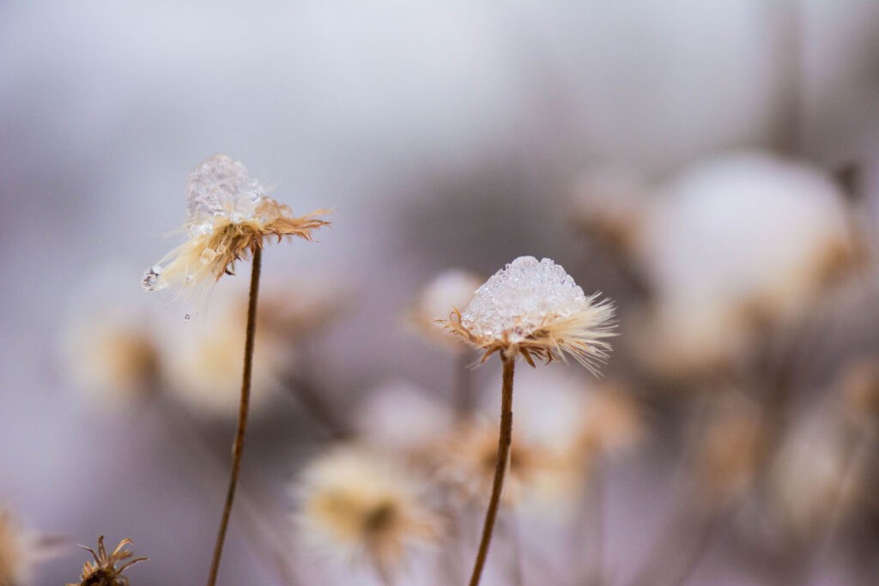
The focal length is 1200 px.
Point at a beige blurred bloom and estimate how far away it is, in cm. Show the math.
Position in the image: (362, 509)
Endpoints: (299, 477), (433, 542)
Size in the image = sqrt((433 - 299)^2 + (542 - 477)^2) = 149 px
Real size ≈ 1.8 cm
Depth = focal length * real size / size in the image = 1200 * 1.8 / 149 = 14.5 cm
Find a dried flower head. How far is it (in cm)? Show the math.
Position in the image: (224, 225)
Endpoints: (142, 283), (266, 195)
Size in the image = sqrt((266 - 142)^2 + (283 - 195)^2) = 152 px
Real size ≈ 1.3 cm
Depth = focal length * real size / size in the image = 1200 * 1.3 / 152 = 10.3 cm
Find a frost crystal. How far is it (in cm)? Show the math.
Position in the image: (522, 299)
Endpoints: (461, 320), (574, 282)
Size in the image = sqrt((574 - 461)^2 + (320 - 282)^2) = 119 px
Real size ≈ 1.0 cm
Depth = focal length * real size / size in the image = 1200 * 1.0 / 119 = 10.1 cm
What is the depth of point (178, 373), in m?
0.189
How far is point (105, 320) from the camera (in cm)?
18.9
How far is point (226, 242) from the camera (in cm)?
10.5
